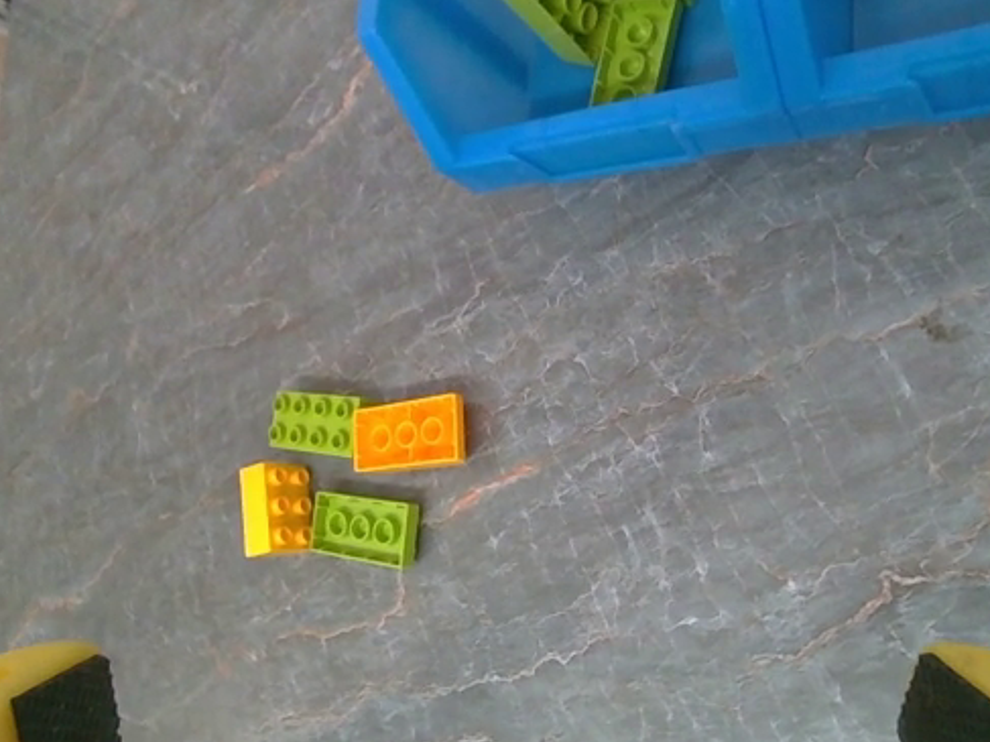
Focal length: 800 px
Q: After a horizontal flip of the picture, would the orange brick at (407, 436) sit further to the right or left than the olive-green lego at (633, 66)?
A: right
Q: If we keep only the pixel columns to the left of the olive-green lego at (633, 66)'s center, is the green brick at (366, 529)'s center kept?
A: yes
